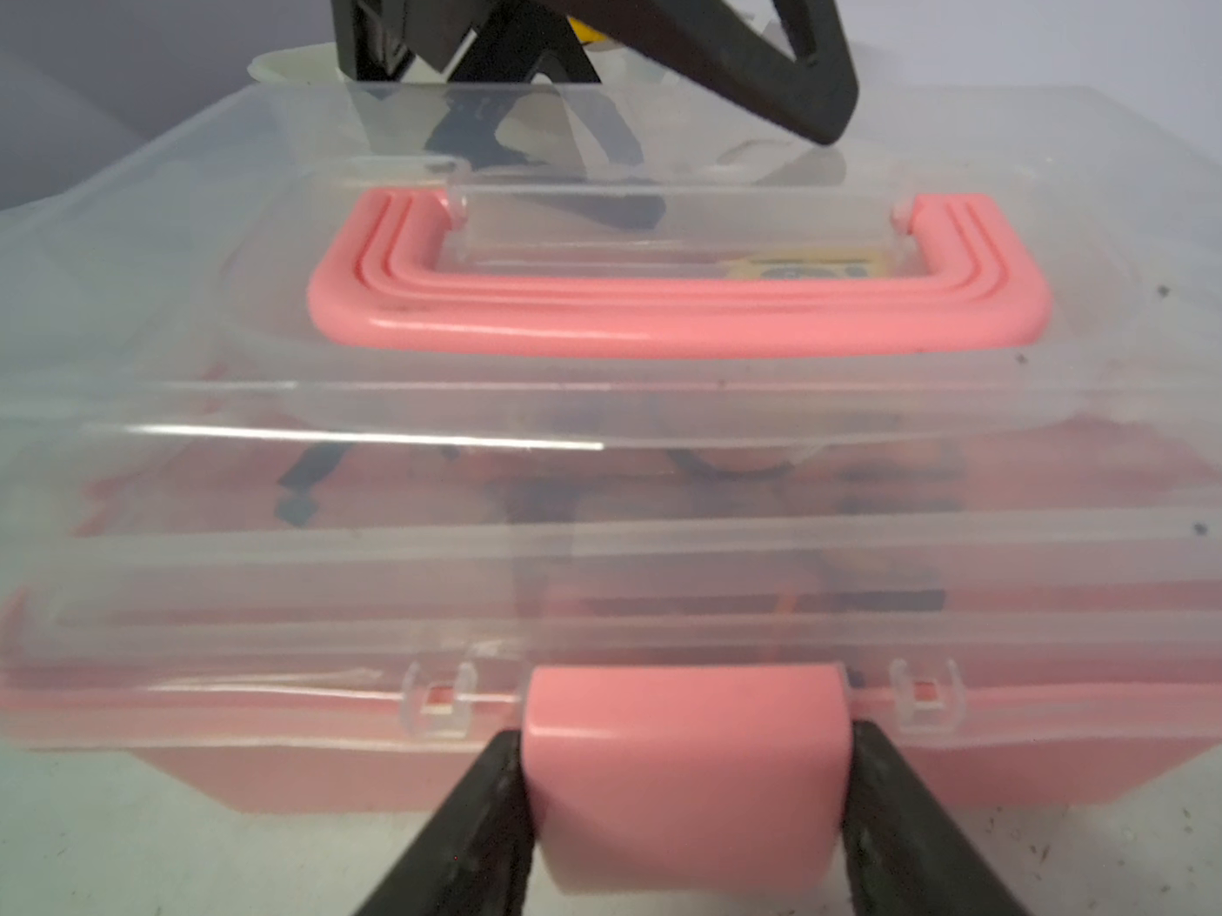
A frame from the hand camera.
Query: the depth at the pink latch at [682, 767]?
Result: The depth is 7.9 cm.
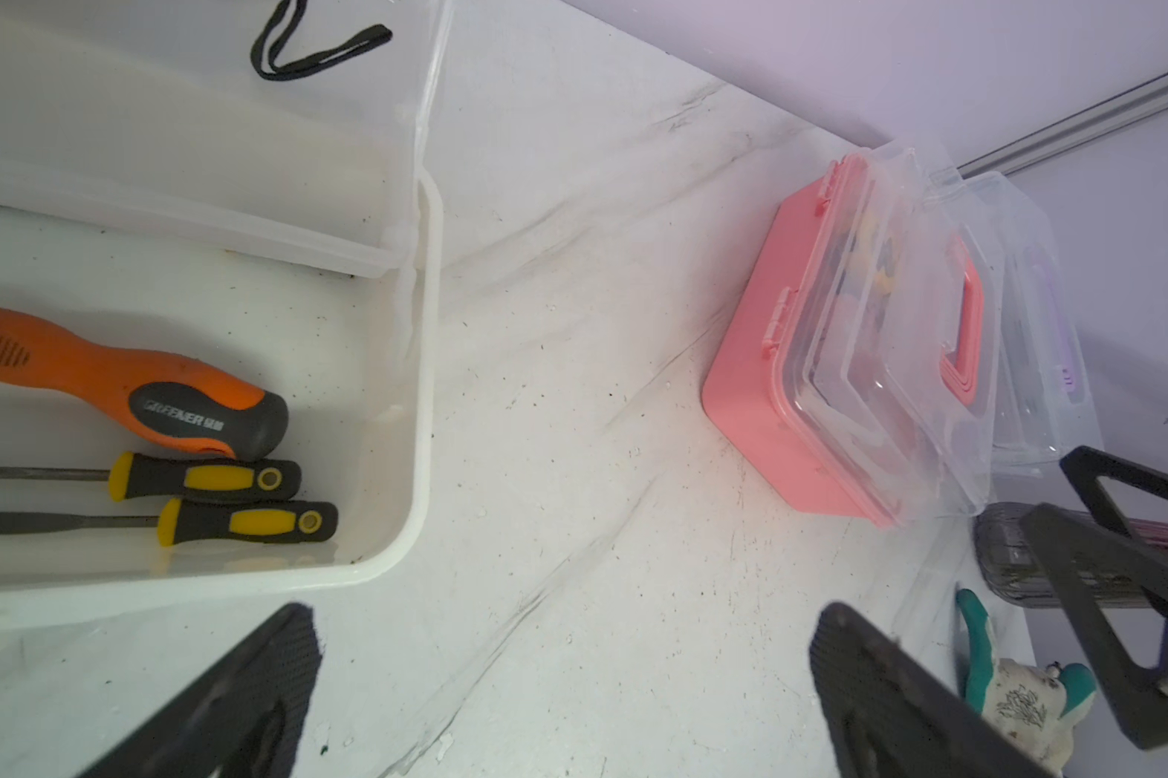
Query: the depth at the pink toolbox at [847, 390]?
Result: The depth is 30.3 cm.
